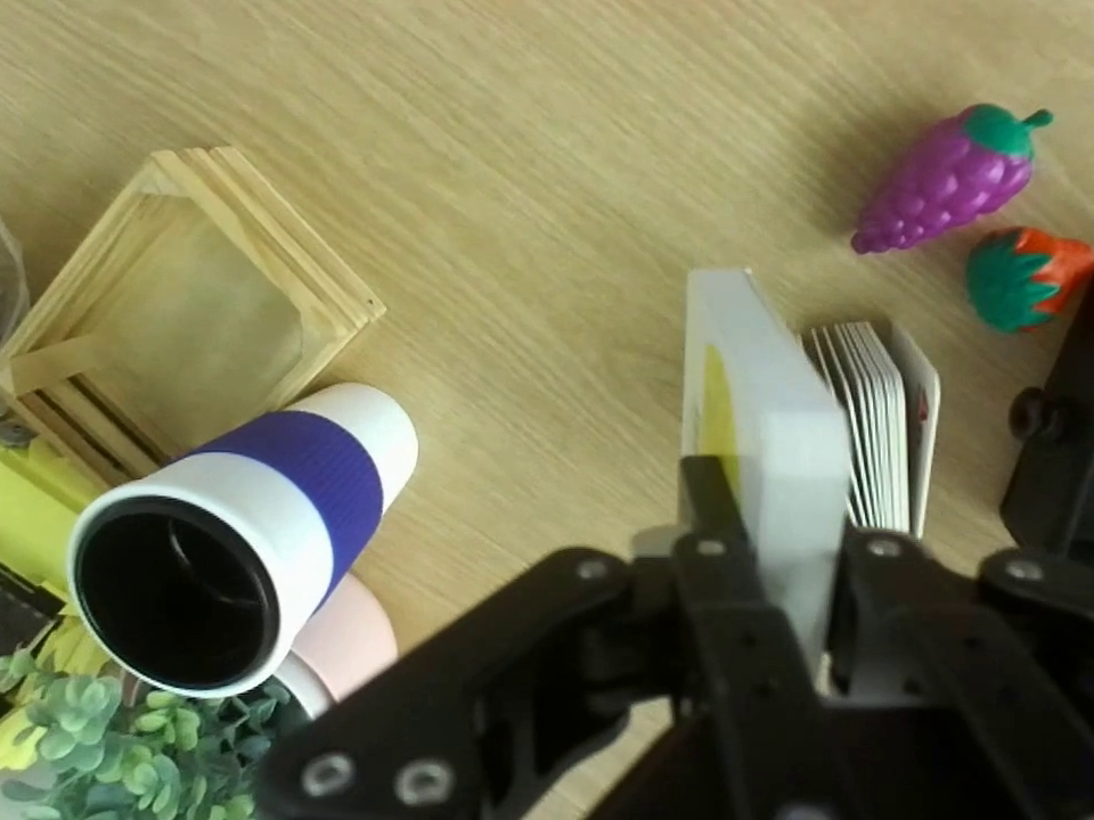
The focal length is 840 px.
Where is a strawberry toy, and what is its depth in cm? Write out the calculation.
Position in the image: (1031, 279)
Edge pixels: (1013, 332), (1040, 231)
Size in the image = √((1040 − 1013)² + (332 − 231)²) = 105 px
Actual size ≈ 4.2 cm
Depth = focal length × actual size ÷ size in the image = 840 × 4.2 ÷ 105 = 33.6 cm
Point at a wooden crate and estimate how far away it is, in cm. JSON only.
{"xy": [278, 232], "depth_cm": 39.0}
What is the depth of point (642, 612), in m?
0.120
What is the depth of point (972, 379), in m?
0.395
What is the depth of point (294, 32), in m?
0.391
